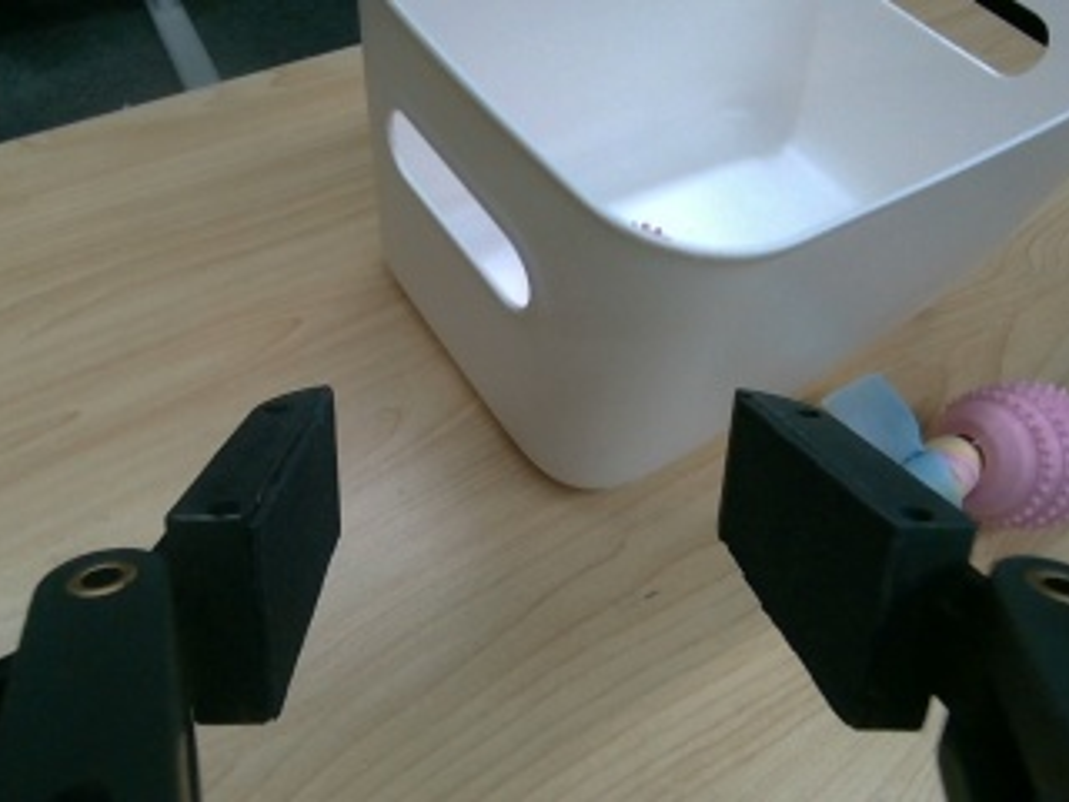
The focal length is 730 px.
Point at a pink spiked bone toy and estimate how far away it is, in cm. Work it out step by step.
Location: (1030, 452)
Endpoints: (997, 384), (1002, 524)
Size in pixels = sqrt((1002 - 997)^2 + (524 - 384)^2) = 140 px
Real size ≈ 5.2 cm
Depth = focal length * real size / size in pixels = 730 * 5.2 / 140 = 27.1 cm
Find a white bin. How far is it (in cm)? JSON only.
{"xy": [699, 178], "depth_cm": 38.0}
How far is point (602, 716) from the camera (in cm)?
24.7
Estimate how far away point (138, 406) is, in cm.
29.5
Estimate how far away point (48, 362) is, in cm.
30.3
